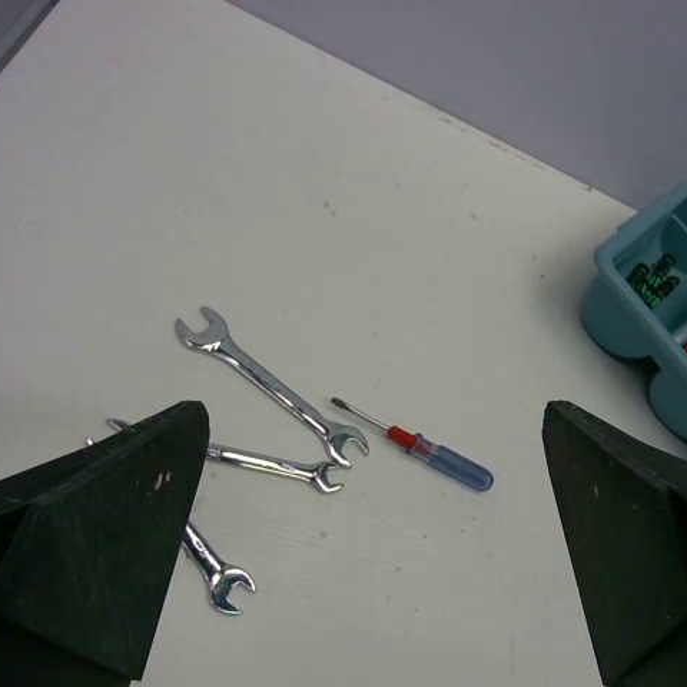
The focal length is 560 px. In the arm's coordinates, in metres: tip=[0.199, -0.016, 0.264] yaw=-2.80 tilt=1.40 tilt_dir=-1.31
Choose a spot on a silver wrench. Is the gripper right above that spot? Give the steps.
Silver wrench: at (222, 576)
Spot straight below the gripper: (217, 557)
Offset right in the image ≈ 0.005 m
Offset up in the image ≈ -0.011 m
Image right, in the arm's axes = (cos(yaw), sin(yaw)) = (cos(-2.80), sin(-2.80)) = (-0.942, -0.335)
Image up, in the arm's axes = (-sin(yaw), cos(yaw)) = (0.335, -0.942)
Move = offset right × image right + offset up × image up = 0.005 × (-0.942, -0.335) + (-0.011) × (0.335, -0.942) = (-0.008, 0.009) m
New position = tip + move = (0.199, -0.016) + (-0.008, 0.009) = (0.191, -0.007) m
Distance to move = √((-0.008)² + 0.009²) = 0.012 m
Lined up (within 0.02 m)? 0.012 < 0.02, so yes
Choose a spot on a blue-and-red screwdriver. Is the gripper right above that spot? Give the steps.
Blue-and-red screwdriver: at (441, 458)
Spot straight below the gripper: (217, 557)
Offset right in the image ≈ 0.173 m
Offset up in the image ≈ 0.090 m
Image right, in the arm's axes = (cos(yaw), sin(yaw)) = (cos(-2.80), sin(-2.80)) = (-0.942, -0.335)
Image up, in the arm's axes = (-sin(yaw), cos(yaw)) = (0.335, -0.942)
Move = offset right × image right + offset up × image up = 0.173 × (-0.942, -0.335) + 0.090 × (0.335, -0.942) = (-0.133, -0.143) m
New position = tip + move = (0.199, -0.016) + (-0.133, -0.143) = (0.066, -0.159) m
Distance to move = √((-0.133)² + (-0.143)²) = 0.195 m
Lined up (within 0.02 m)? 0.195 ≥ 0.02, so no
